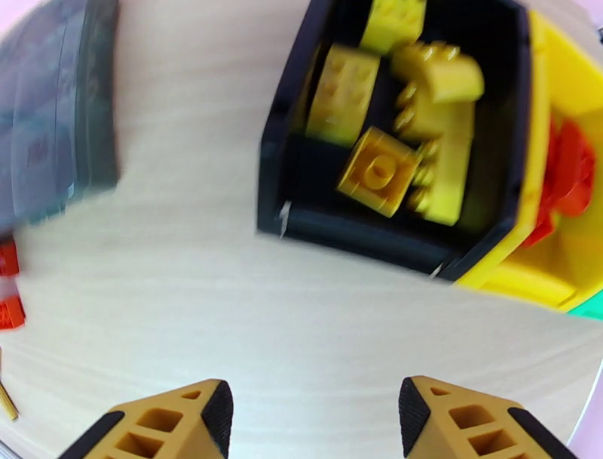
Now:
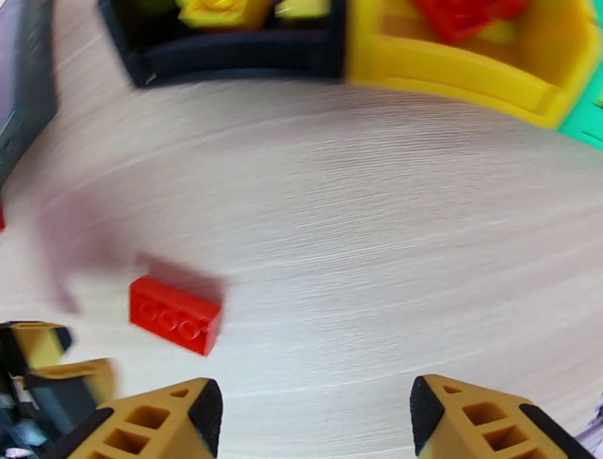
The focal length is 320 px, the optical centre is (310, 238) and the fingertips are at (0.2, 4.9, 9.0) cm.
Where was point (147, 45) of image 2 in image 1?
[295, 200]
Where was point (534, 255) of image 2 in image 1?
[522, 385]
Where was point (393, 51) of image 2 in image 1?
[495, 271]
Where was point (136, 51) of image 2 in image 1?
[288, 206]
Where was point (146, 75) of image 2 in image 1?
[279, 228]
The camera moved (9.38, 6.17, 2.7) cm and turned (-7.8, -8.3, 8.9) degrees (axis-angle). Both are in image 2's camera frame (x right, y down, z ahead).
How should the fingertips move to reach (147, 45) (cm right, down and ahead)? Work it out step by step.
Same point in image 1: (295, 200)
Lens distortion: too large to triangulate
Depth by eye ≈ 13.1 cm
Right of the camera ≈ -9.0 cm
Down from the camera ≈ -10.6 cm
Offset = (right, down, depth) - fingertips = (-9.0, -10.6, 13.1) - (0.2, 4.9, 9.0) = (-9.2, -15.5, 4.1) cm
Would closing now pinch that exact spot? no
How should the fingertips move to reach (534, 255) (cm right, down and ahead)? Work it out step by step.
Same point in image 1: (522, 385)
Lens distortion: too large to triangulate
Depth by eye ≈ 17.4 cm
Right of the camera ≈ 15.3 cm
Down from the camera ≈ 1.2 cm
Offset = (right, down, depth) - fingertips = (15.3, 1.2, 17.4) - (0.2, 4.9, 9.0) = (15.1, -3.7, 8.4) cm
Would closing now pinch that exact spot? no
